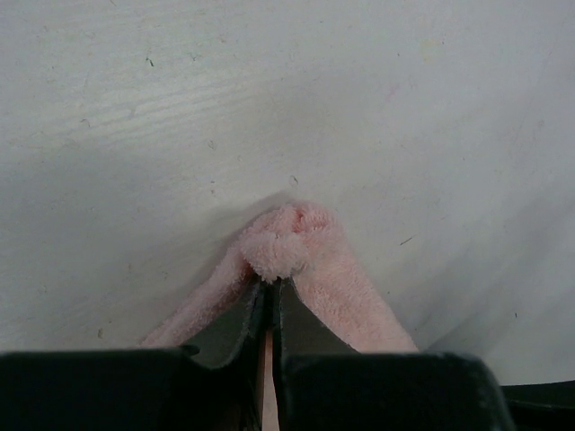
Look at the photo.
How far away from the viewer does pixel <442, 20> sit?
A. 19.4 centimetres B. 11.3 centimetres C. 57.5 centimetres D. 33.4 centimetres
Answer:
A.
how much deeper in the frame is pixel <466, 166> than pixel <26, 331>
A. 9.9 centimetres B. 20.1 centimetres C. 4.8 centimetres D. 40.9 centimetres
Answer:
A.
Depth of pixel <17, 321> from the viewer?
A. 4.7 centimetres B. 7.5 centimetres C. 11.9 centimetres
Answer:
C.
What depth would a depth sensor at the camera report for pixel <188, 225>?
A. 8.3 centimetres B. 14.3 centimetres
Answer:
B.
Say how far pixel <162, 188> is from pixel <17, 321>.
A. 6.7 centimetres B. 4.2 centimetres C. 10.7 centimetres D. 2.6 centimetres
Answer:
A.
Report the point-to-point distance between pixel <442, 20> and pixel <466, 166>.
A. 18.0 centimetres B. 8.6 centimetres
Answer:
B.
